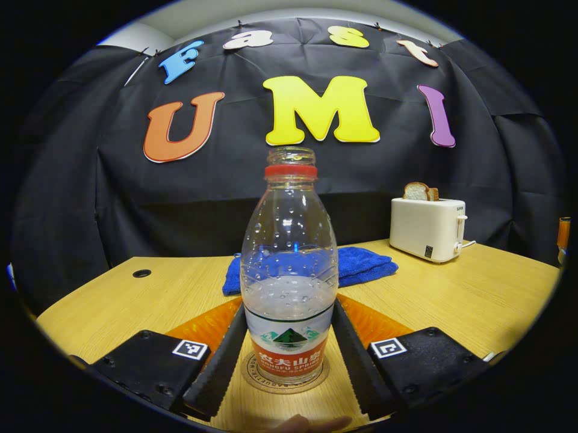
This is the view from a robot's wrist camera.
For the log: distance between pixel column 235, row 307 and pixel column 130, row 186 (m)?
0.625
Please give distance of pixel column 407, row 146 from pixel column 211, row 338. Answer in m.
0.696
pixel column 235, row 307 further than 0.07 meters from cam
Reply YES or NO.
YES
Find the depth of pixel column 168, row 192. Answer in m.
0.479
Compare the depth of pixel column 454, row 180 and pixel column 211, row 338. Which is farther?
pixel column 454, row 180
